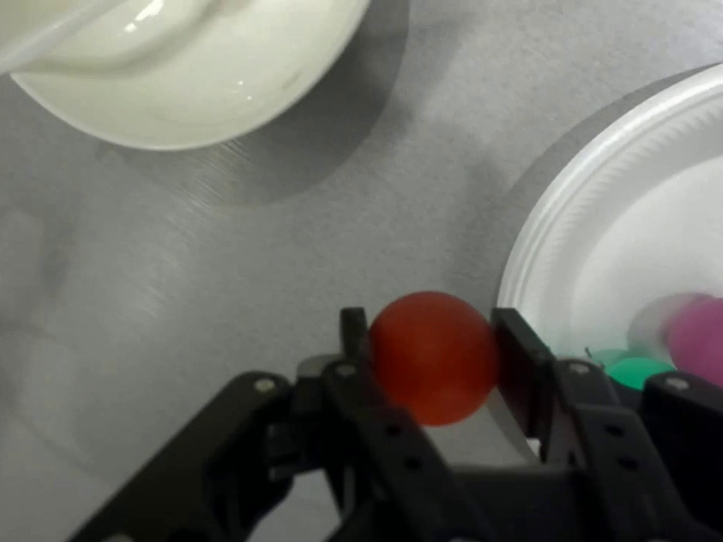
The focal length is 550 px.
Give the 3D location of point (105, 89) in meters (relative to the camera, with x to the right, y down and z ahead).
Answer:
(-0.112, -0.079, 0.235)

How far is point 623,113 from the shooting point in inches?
9.63

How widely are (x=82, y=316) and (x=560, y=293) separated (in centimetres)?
27.4

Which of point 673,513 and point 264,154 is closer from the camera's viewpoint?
point 673,513

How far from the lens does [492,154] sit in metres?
0.26

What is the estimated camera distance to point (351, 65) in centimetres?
25.9

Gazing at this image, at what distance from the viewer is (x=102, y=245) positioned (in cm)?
31.5

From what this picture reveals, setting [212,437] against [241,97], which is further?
[241,97]

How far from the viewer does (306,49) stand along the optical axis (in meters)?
0.24

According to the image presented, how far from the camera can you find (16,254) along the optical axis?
0.33m

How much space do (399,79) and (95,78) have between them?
0.14 meters

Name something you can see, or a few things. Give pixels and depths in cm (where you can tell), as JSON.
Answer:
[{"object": "bowl", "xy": [247, 82], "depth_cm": 24.7}, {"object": "green ball", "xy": [637, 373]}, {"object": "plate", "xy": [705, 219], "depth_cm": 24.6}]

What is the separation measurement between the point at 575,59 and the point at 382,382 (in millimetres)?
171

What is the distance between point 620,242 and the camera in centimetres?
25.4

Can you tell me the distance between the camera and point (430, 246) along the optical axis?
10.94 inches

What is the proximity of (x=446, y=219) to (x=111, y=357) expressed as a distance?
223mm

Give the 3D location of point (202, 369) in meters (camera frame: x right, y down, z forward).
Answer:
(-0.096, 0.060, 0.326)
